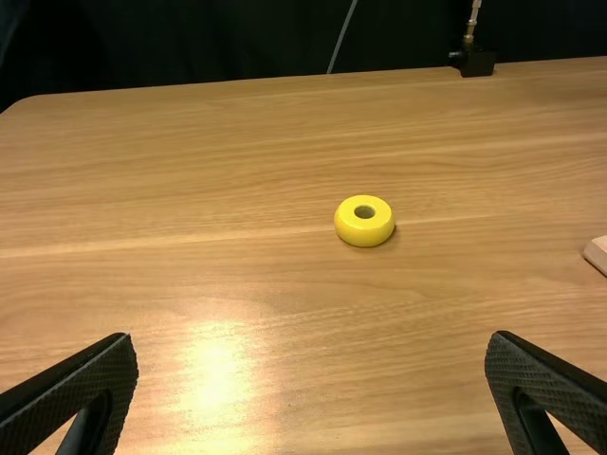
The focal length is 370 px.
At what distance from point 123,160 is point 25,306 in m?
0.196

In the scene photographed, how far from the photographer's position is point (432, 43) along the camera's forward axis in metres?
0.663

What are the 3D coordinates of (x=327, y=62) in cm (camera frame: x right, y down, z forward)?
(3.9, -31.0, 69.9)

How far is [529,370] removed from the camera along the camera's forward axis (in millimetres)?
68

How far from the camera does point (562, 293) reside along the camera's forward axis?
0.833ft

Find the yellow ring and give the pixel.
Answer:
(365, 221)

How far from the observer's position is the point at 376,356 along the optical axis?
0.225 m

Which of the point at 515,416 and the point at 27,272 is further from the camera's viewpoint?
the point at 27,272

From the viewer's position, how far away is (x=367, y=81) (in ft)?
1.798

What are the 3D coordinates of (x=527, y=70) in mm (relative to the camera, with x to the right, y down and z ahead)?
(333, -234, 553)

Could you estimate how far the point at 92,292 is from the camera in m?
0.273

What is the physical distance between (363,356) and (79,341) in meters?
0.185

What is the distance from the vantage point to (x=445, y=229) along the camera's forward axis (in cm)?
30.6

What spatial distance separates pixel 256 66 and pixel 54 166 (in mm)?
418

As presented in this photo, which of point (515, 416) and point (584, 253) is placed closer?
point (515, 416)

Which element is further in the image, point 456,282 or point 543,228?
point 543,228

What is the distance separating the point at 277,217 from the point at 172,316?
0.121 metres

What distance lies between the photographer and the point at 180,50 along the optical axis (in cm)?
67.3
